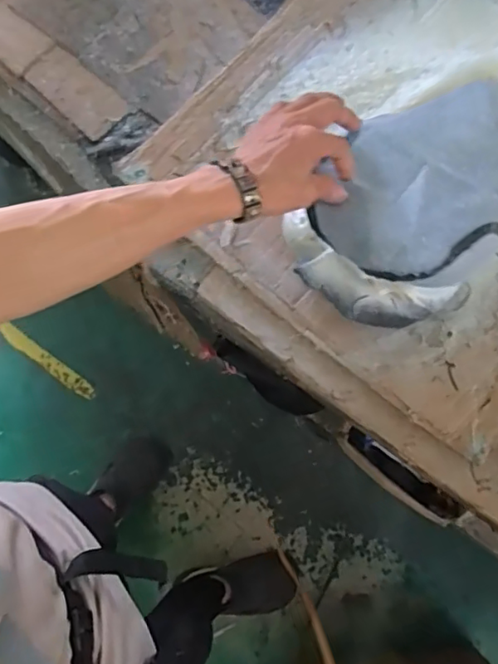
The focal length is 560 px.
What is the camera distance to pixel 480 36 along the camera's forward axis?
75.2 centimetres

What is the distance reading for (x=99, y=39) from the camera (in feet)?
2.662

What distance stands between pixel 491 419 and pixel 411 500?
543 millimetres

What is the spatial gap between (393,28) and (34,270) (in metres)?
0.648

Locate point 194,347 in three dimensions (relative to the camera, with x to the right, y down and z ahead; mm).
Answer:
(-143, 38, 1496)

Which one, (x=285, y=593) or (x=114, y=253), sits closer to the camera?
(x=114, y=253)

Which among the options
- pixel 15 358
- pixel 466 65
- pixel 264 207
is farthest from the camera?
pixel 15 358

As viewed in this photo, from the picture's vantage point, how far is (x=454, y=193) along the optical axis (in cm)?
55.4

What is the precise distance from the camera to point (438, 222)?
1.750ft

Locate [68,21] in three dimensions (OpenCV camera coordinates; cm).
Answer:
(-26.6, -46.1, 82.2)

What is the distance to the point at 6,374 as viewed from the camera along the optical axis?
1.520 metres

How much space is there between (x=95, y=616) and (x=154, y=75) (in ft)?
2.246

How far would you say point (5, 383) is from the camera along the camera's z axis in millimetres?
1519

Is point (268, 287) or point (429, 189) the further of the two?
point (268, 287)

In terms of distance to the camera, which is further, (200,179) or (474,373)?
(474,373)

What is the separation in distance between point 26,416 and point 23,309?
118.2 cm

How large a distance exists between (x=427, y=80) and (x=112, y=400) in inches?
42.65

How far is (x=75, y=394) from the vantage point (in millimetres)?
1480

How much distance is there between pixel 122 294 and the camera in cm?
150.6

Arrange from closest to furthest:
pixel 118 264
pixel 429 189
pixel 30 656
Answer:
pixel 30 656 < pixel 118 264 < pixel 429 189

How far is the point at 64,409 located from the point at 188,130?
3.092 ft

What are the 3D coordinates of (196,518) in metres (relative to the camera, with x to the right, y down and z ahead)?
(-0.127, 0.455, 1.386)

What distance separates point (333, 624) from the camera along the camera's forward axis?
1.301 metres
